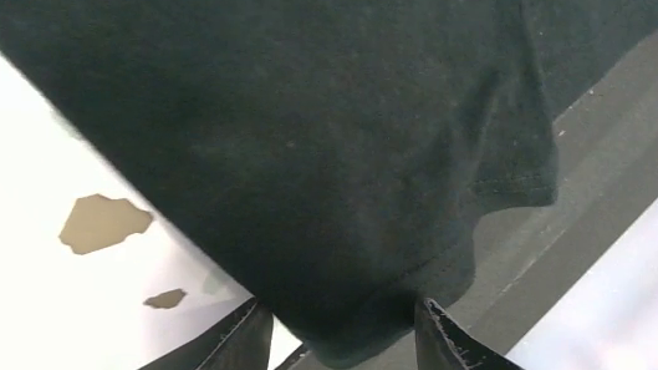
**Question:** How much approach distance remains between the fingertips and the black cloth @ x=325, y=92 (cm)?
**Answer:** 2.8 cm

**Question:** Is the arm lined up on the black cloth, give or take 3 cm? Write 1 for yes and 0 for no.
**Answer:** 0

